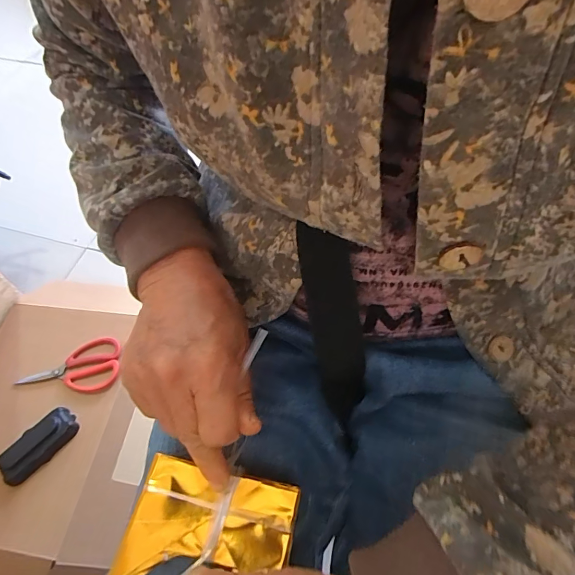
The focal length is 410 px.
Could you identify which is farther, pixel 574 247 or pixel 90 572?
pixel 90 572

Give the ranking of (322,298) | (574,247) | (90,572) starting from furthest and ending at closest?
(90,572), (322,298), (574,247)

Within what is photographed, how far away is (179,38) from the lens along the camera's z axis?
0.18m

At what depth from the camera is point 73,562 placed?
500 mm

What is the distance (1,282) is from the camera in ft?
2.23

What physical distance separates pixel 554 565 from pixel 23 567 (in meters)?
0.62

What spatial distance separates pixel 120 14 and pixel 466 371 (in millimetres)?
273

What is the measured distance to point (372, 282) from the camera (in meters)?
0.25

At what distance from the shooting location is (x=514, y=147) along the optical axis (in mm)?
136

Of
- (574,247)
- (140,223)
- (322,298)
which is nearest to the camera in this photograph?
(574,247)

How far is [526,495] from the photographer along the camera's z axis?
178 millimetres

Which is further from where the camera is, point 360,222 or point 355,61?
point 360,222

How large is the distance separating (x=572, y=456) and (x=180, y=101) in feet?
0.79

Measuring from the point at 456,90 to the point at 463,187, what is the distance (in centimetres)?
3.6

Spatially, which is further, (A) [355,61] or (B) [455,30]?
(A) [355,61]

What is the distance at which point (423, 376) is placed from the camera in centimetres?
26.0

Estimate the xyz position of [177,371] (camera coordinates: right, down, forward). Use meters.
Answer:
(-0.059, 0.045, 0.217)

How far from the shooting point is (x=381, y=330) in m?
0.28

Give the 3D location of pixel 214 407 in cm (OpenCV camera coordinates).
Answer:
(-4.0, 6.5, 22.0)

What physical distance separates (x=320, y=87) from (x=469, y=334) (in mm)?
185

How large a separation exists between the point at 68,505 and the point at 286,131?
0.57 m

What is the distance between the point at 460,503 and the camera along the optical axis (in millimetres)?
185

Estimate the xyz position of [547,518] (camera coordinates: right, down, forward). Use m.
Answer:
(0.105, 0.093, 0.164)
